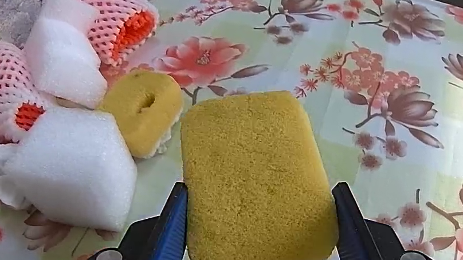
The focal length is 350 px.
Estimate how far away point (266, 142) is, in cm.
12.1
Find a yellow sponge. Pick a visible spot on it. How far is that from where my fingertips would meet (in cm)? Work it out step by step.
Where the fingertips would meet: at (263, 204), depth ~ 12.9 cm
Yellow sponge: at (262, 215), depth ~ 10.6 cm
Forward = object depth - fingertip depth = 10.6 - 12.9 = -2.3 cm
Right of the fingertips ~ 0.0 cm
Down from the fingertips ~ -0.3 cm
Straight-line distance = sqrt(forward**2 + right**2 + down**2) = sqrt((-2.3)**2 + 0.0**2 + (-0.3)**2) = 2.3 cm
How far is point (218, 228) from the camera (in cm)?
10.4
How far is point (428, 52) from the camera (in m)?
0.32
